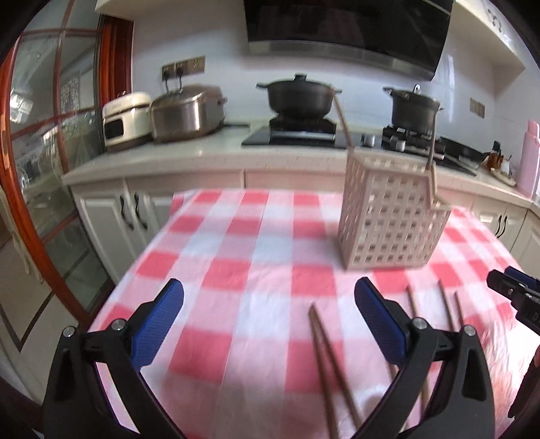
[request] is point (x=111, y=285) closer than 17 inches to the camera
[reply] no
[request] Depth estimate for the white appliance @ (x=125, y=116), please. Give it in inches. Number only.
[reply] 23.9
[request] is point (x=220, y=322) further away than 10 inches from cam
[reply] no
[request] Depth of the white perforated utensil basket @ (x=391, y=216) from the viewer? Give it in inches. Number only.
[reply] 8.4
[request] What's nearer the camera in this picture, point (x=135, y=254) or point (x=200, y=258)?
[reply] point (x=200, y=258)
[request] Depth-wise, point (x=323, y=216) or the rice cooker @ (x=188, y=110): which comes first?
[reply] point (x=323, y=216)
